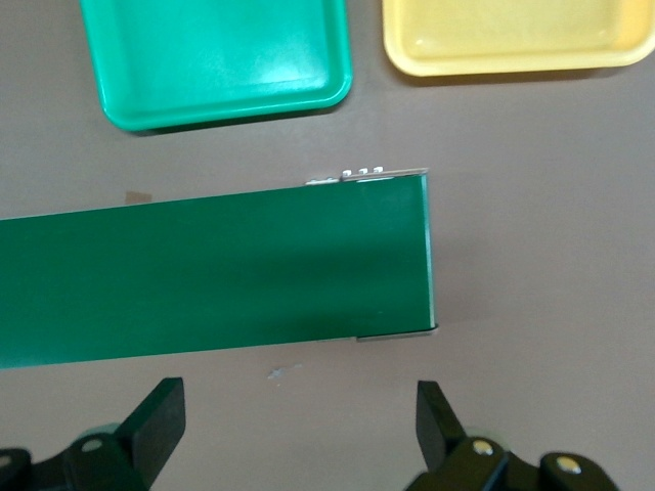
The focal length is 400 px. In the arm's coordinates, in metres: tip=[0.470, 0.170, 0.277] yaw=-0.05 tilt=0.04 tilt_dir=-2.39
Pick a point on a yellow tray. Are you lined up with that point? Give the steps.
Yellow tray: pixel (433, 36)
Where the gripper would land: (322, 278)
Error right in the image ~ 0.113 m
Error up in the image ~ 0.237 m
Image right, in the arm's axes = (cos(yaw), sin(yaw)) = (cos(-0.05), sin(-0.05)) = (0.999, -0.050)
Image up, in the arm's axes = (-sin(yaw), cos(yaw)) = (0.050, 0.999)
Move = error right * image right + error up * image up = 0.113 * (0.999, -0.050) + 0.237 * (0.050, 0.999) = (0.125, 0.231) m
New position = tip + move = (0.470, 0.170) + (0.125, 0.231) = (0.595, 0.401) m
Distance to move = sqrt(0.125**2 + 0.231**2) = 0.263 m
Lined up (within 0.02 m)? 0.263 >= 0.02, so no
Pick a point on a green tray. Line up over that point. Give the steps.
Green tray: pixel (176, 63)
Where the gripper would land: (322, 278)
Error right in the image ~ -0.151 m
Error up in the image ~ 0.215 m
Image right, in the arm's axes = (cos(yaw), sin(yaw)) = (cos(-0.05), sin(-0.05)) = (0.999, -0.050)
Image up, in the arm's axes = (-sin(yaw), cos(yaw)) = (0.050, 0.999)
Move = error right * image right + error up * image up = -0.151 * (0.999, -0.050) + 0.215 * (0.050, 0.999) = (-0.140, 0.222) m
New position = tip + move = (0.470, 0.170) + (-0.140, 0.222) = (0.330, 0.392) m
Distance to move = sqrt((-0.140)**2 + 0.222**2) = 0.262 m
Already lined up (within 0.02 m)? 0.262 >= 0.02, so no
